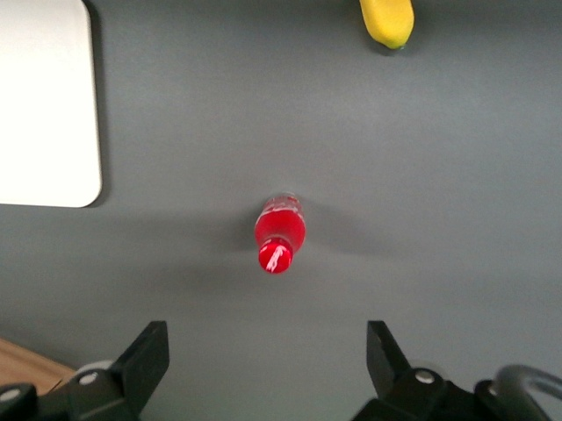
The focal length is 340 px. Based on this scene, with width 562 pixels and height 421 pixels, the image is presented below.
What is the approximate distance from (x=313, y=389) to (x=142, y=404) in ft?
1.446

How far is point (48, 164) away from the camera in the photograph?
43.7 cm

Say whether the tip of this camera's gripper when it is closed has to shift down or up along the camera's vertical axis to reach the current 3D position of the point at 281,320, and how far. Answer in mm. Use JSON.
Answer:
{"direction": "down", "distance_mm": 101}

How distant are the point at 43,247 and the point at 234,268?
10.48 inches

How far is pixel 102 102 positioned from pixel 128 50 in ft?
0.235

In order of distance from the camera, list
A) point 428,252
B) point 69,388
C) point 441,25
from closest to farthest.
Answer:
1. point 69,388
2. point 441,25
3. point 428,252

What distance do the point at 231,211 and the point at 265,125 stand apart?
0.391 feet

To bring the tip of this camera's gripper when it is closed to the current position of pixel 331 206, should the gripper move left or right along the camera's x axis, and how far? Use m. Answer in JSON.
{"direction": "right", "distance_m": 0.070}

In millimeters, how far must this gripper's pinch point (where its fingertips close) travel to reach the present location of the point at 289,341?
355

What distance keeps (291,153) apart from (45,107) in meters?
0.315

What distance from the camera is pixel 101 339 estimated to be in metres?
0.489

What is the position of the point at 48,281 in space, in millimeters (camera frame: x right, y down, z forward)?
(-333, 99, 472)

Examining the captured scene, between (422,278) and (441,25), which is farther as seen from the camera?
(422,278)

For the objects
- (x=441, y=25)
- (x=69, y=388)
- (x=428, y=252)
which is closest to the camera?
(x=69, y=388)

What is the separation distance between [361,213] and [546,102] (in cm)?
26.1

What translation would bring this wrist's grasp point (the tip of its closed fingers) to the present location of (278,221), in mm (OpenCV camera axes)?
(4, -44, 159)

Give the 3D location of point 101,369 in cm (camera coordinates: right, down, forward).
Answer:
(-5.8, 5.0, 10.6)

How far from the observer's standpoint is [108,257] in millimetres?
463

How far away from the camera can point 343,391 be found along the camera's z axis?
49.8 centimetres

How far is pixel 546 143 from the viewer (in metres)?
0.420

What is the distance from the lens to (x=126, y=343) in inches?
19.29

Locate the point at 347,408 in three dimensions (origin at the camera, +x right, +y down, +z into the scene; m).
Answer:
(0.094, 0.297, 0.504)

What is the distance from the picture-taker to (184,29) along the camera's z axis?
40.1 centimetres

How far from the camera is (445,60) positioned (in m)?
0.402

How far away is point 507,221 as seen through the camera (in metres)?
0.441

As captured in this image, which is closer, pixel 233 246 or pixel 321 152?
pixel 321 152

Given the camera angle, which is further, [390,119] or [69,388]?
[390,119]
